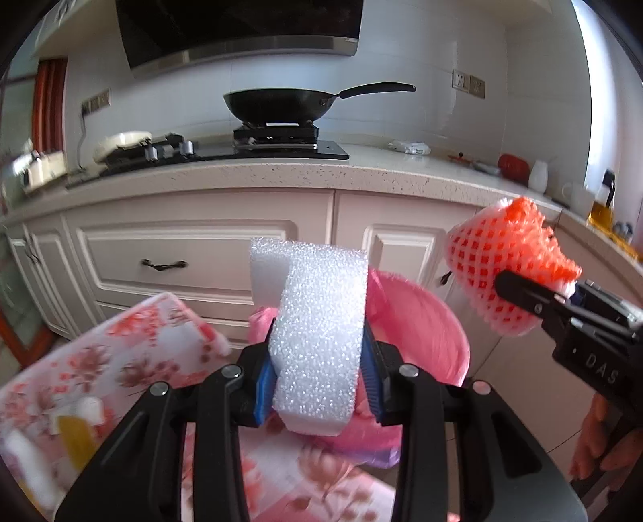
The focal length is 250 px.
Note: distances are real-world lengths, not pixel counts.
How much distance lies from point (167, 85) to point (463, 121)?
1269 mm

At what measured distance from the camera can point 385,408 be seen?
0.06 metres

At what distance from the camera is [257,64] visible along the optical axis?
27.17 inches

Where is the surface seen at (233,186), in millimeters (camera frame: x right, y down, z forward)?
(-142, -126, 374)

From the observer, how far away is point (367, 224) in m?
0.45

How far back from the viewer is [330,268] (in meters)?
0.12

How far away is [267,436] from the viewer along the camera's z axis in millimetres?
205

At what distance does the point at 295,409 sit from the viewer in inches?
2.97

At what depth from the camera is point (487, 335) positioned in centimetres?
63.8

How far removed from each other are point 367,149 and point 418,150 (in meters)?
0.21

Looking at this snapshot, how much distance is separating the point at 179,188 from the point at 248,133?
10.27 inches

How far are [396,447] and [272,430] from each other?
4.97 inches

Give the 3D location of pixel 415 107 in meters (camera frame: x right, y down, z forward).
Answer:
(0.379, -0.619, 0.787)

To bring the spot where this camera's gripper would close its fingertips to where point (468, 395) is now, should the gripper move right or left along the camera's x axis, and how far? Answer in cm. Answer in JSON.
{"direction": "right", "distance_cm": 4.9}

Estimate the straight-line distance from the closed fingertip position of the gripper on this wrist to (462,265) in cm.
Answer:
11.1

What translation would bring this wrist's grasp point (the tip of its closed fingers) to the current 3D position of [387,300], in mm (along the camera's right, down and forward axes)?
(98, 19, 221)

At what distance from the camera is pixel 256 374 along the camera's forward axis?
0.247 ft

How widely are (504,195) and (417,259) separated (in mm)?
234

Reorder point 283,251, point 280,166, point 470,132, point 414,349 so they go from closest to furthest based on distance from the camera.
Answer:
point 283,251, point 414,349, point 280,166, point 470,132

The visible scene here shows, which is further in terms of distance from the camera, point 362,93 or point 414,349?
point 362,93

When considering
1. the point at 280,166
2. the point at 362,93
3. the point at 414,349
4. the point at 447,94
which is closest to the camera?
the point at 414,349

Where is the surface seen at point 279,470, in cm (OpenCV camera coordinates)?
(-3.9, 19.8, 17.4)

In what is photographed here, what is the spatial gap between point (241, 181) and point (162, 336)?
27.0 cm

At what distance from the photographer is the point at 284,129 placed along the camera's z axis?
54.1cm

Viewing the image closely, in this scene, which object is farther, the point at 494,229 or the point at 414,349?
the point at 414,349

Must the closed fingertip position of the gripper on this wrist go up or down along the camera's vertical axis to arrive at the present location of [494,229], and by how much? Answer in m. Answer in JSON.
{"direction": "up", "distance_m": 0.056}

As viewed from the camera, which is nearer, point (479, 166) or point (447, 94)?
point (479, 166)
